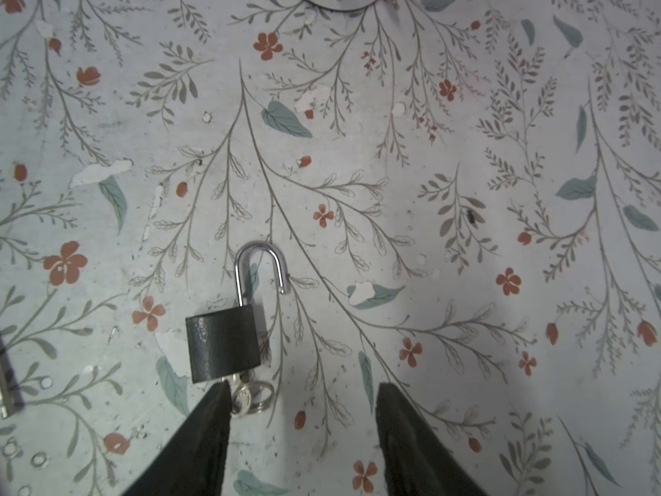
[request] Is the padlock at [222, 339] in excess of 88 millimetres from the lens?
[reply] Yes
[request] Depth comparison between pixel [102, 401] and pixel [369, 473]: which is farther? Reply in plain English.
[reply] Pixel [369, 473] lies farther out.
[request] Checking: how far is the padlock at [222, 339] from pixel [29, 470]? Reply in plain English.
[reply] The distance is about 94 millimetres.
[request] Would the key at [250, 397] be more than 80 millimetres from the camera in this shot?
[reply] Yes
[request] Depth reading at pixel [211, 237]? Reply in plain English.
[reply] Its depth is about 144 millimetres.
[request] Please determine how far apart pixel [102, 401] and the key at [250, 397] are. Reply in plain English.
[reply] About 67 millimetres apart.
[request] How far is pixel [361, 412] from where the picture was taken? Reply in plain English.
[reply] Maybe 150 millimetres.
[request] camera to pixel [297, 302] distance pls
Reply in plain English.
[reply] About 151 millimetres.
